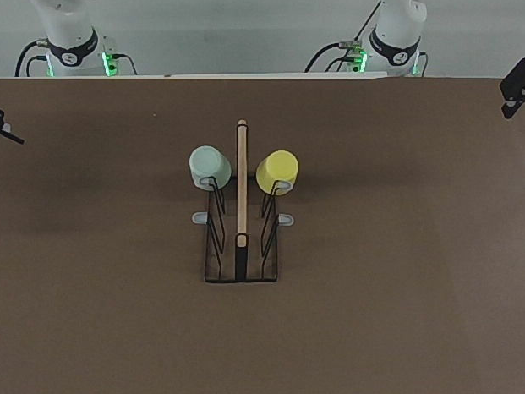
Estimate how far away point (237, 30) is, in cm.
190.4
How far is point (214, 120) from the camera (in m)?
1.171
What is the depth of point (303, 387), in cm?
84.1
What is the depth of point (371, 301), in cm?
92.8
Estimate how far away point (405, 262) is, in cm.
97.3
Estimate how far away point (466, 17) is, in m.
1.898
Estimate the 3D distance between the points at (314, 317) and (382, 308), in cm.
12.5
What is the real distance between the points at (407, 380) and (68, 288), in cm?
60.0
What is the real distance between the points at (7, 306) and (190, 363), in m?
0.339
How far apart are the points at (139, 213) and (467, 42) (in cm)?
156.8
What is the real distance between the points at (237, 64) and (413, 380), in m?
1.448
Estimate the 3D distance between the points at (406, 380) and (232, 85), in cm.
73.4
